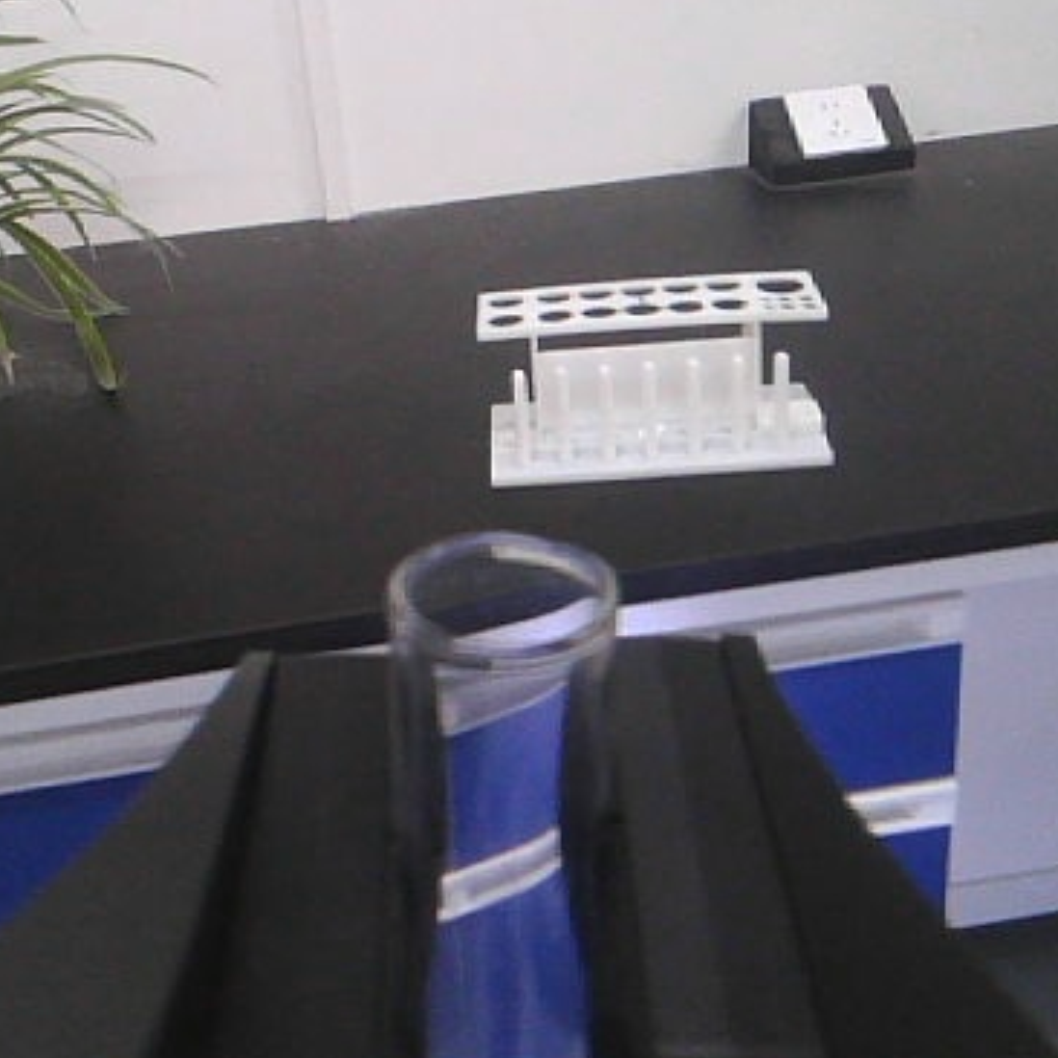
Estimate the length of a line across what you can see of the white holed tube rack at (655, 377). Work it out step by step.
Real size ≈ 13.0 cm
Endpoints: (649, 278), (662, 474)
Size in pixels = √((662 - 649)² + (474 - 278)²) = 196 px
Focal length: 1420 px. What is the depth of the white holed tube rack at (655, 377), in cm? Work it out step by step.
Depth = focal length · real size / size in pixels = 1420 · 13.0 / 196 = 94.2 cm
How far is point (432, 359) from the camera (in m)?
1.084
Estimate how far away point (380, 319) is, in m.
1.167
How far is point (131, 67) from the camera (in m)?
1.352
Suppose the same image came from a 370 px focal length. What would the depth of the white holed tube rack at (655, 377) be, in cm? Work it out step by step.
Depth = focal length · real size / size in pixels = 370 · 13.0 / 196 = 24.5 cm
